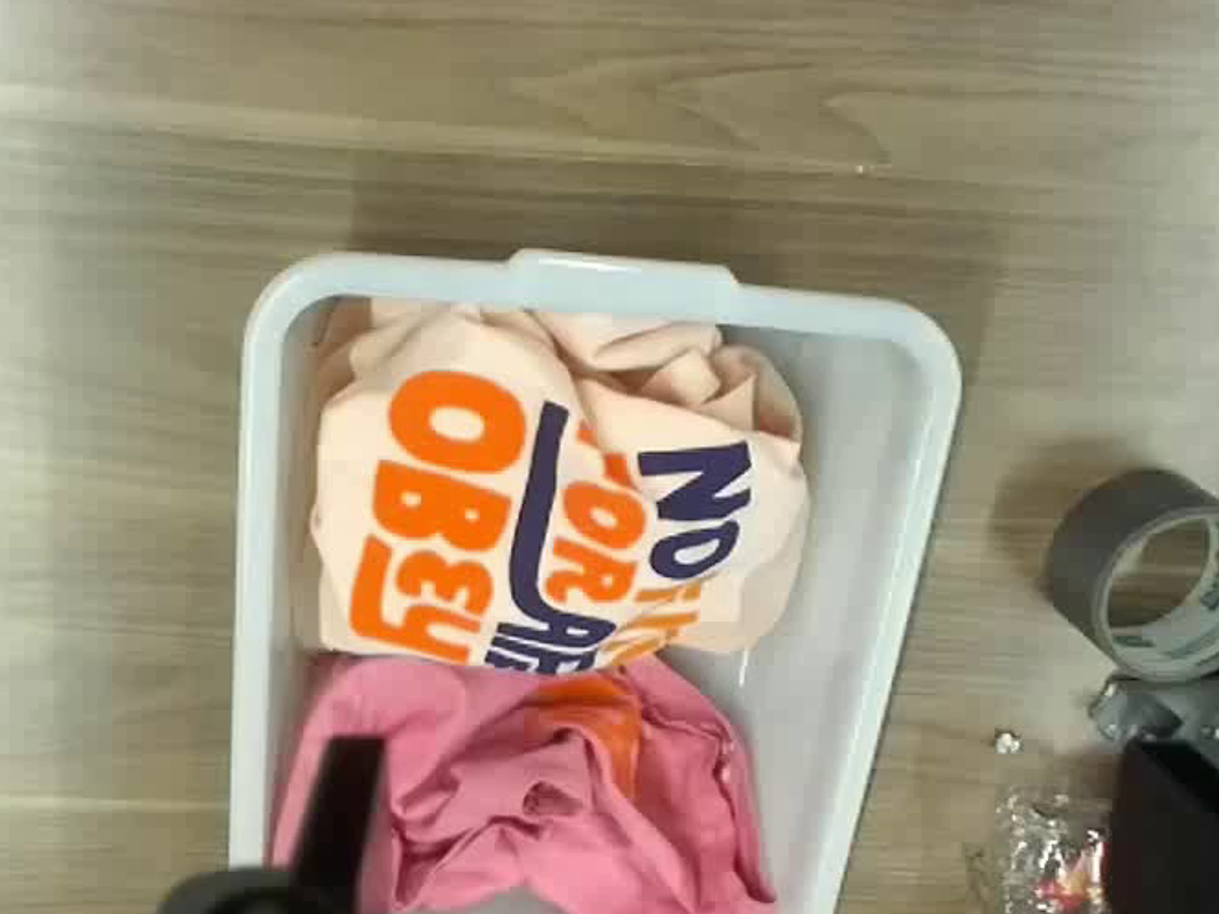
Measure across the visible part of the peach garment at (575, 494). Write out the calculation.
Actual span ≈ 20.0 cm
Endpoints: (318, 475), (805, 511)
Apparent span = √((805 − 318)² + (511 − 475)²) = 488 px
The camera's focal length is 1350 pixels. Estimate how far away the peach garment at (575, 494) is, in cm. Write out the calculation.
Depth = focal length × actual span / apparent span = 1350 × 20.0 / 488 = 55.3 cm
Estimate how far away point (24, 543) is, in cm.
61.3
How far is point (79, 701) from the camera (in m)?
0.651
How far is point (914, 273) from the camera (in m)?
0.582
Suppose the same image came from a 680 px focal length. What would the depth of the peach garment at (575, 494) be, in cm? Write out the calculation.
Depth = focal length × actual span / apparent span = 680 × 20.0 / 488 = 27.9 cm
